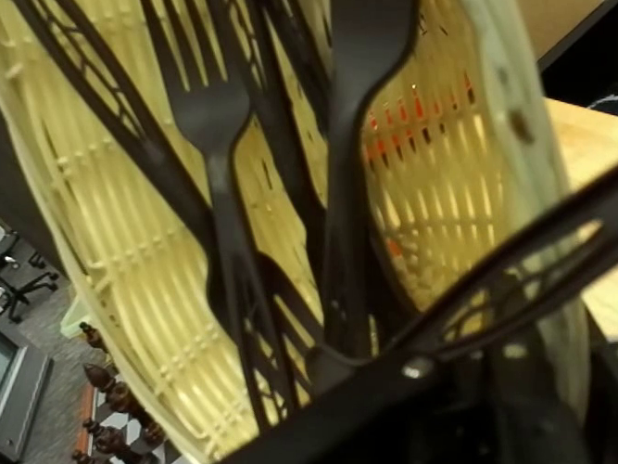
Q1. Guess how far the pale yellow woven basket seen at (124, 313) is from the lens. Give it in inches. Tell me briefly.
A1. Around 8.9 inches.

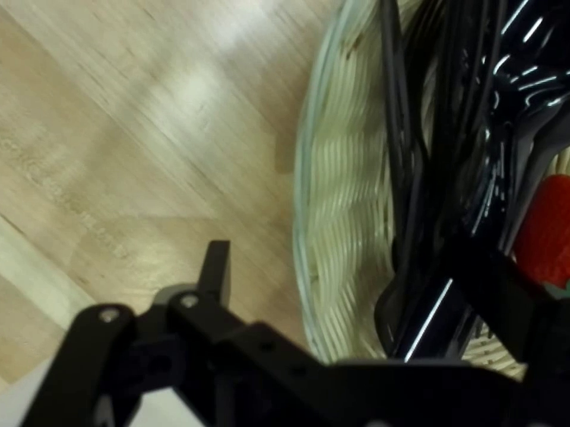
Q2. Guess how far the black utensils seen at (490, 160) is from the lens. Give it in inches. Tell me briefly.
A2. Around 6.3 inches.

